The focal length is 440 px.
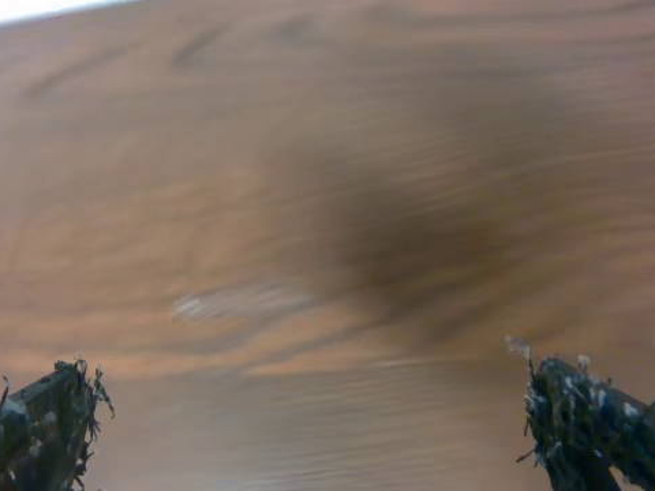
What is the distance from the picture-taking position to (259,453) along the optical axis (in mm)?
243

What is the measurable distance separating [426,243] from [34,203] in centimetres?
29.1

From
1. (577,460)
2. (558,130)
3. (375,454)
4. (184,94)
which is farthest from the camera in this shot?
(184,94)

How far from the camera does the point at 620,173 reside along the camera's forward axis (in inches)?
11.51

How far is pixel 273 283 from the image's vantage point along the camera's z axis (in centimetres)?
28.2

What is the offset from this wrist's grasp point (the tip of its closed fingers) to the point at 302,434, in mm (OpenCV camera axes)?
(-8, 71, 151)

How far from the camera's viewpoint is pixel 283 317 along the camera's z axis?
27.3 centimetres

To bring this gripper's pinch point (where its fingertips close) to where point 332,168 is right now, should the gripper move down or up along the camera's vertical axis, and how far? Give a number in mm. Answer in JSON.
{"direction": "up", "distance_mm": 89}

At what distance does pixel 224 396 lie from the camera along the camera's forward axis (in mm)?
257

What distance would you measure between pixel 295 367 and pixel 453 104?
0.216m

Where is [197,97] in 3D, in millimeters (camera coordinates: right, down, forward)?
(-106, -120, 351)

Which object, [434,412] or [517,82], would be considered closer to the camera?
[434,412]

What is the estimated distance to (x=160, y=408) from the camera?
10.12 inches

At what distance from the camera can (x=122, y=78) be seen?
0.368 m

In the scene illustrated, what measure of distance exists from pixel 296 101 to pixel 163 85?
118 mm

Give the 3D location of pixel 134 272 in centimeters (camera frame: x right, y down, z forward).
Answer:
(-13.2, 1.8, 29.4)

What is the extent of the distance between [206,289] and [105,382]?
8.4 centimetres

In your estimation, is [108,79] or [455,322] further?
[108,79]

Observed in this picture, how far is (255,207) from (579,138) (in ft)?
0.731

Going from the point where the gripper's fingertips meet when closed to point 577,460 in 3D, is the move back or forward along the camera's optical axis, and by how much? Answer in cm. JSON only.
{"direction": "back", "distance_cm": 2.0}

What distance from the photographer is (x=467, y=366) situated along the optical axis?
25.3cm

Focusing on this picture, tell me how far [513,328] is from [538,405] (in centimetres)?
18.5

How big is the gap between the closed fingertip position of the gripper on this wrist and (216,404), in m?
0.181

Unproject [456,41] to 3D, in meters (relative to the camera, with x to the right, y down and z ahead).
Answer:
(0.100, -0.159, 0.349)

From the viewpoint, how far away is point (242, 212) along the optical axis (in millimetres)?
305

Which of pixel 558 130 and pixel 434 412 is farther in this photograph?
pixel 558 130

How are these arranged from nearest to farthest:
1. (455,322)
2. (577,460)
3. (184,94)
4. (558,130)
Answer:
1. (577,460)
2. (455,322)
3. (558,130)
4. (184,94)
